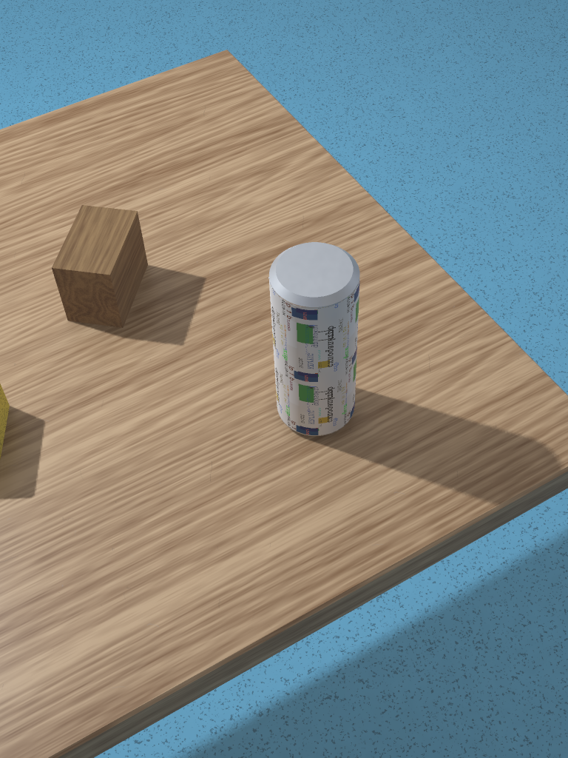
Operator: Quick one: depth of the can @ (315, 336)? In cm, please.
Robot: 56.7 cm
Operator: Distance of the block @ (100, 266) from the lens? In cm, please.
Robot: 68.1 cm
Operator: Camera-wise, the spot at (101, 40) or the spot at (85, 364), which is closer?
Robot: The spot at (85, 364)
Operator: Can you tell how far the spot at (63, 237) is from the camera? In cm, please.
Robot: 78.1 cm
Operator: the depth at the spot at (561, 523)? In cm, please.
Robot: 144.8 cm
Operator: I'd like the distance from the camera to the spot at (306, 233). In cm, please.
Robot: 77.5 cm
Operator: the camera and the spot at (435, 349) less than 30 cm apart? Reply YES or NO.
Robot: NO
